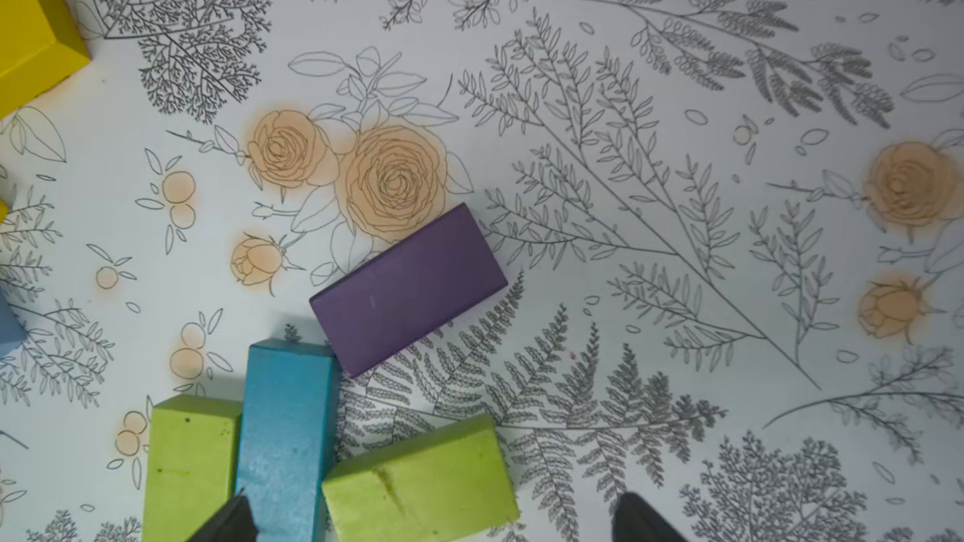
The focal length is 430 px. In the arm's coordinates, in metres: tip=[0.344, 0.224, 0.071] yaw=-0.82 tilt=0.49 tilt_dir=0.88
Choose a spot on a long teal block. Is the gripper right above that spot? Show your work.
Long teal block: pixel (285, 484)
Where the gripper would land: (440, 443)
Gap right in the image ≈ -0.053 m
Gap up in the image ≈ -0.015 m
Image right, in the arm's axes = (cos(yaw), sin(yaw)) = (cos(-0.82), sin(-0.82)) = (0.682, -0.731)
Image up, in the arm's axes = (-sin(yaw), cos(yaw)) = (0.731, 0.682)
Move = gap right × image right + gap up × image up = -0.053 × (0.682, -0.731) + (-0.015) × (0.731, 0.682) = (-0.047, 0.029) m
New position = tip + move = (0.344, 0.224) + (-0.047, 0.029) = (0.297, 0.253) m
Length of the move = √((-0.047)² + 0.029²) = 0.055 m
Lined up (within 0.02 m)? 0.055 ≥ 0.02, so no
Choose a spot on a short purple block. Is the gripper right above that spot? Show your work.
Short purple block: pixel (408, 288)
Where the gripper would land: (440, 443)
Gap right in the image ≈ -0.011 m
Gap up in the image ≈ 0.048 m
Image right, in the arm's axes = (cos(yaw), sin(yaw)) = (cos(-0.82), sin(-0.82)) = (0.682, -0.731)
Image up, in the arm's axes = (-sin(yaw), cos(yaw)) = (0.731, 0.682)
Move = gap right × image right + gap up × image up = -0.011 × (0.682, -0.731) + 0.048 × (0.731, 0.682) = (0.028, 0.041) m
New position = tip + move = (0.344, 0.224) + (0.028, 0.041) = (0.372, 0.265) m
Length of the move = √(0.028² + 0.041²) = 0.050 m
Lined up (within 0.02 m)? 0.050 ≥ 0.02, so no
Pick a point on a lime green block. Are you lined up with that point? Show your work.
Lime green block: pixel (418, 491)
Where the gripper would land: (440, 443)
Gap right in the image ≈ -0.007 m
Gap up in the image ≈ -0.014 m
Image right, in the arm's axes = (cos(yaw), sin(yaw)) = (cos(-0.82), sin(-0.82)) = (0.682, -0.731)
Image up, in the arm's axes = (-sin(yaw), cos(yaw)) = (0.731, 0.682)
Move = gap right × image right + gap up × image up = -0.007 × (0.682, -0.731) + (-0.014) × (0.731, 0.682) = (-0.015, -0.004) m
New position = tip + move = (0.344, 0.224) + (-0.015, -0.004) = (0.329, 0.220) m
Length of the move = √((-0.015)² + (-0.004)²) = 0.016 m
Lined up (within 0.02 m)? 0.016 < 0.02, so yes
